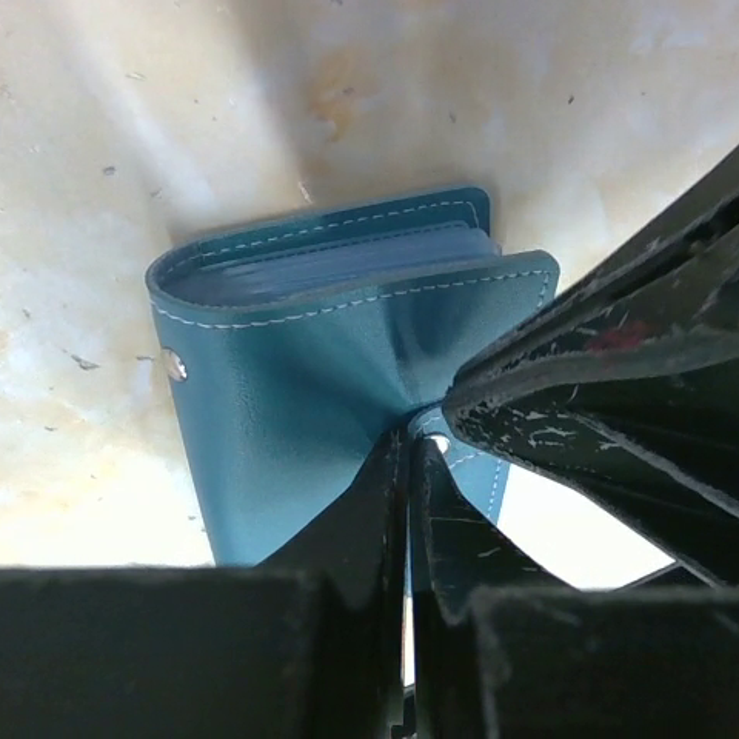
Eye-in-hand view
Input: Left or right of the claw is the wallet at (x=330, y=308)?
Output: left
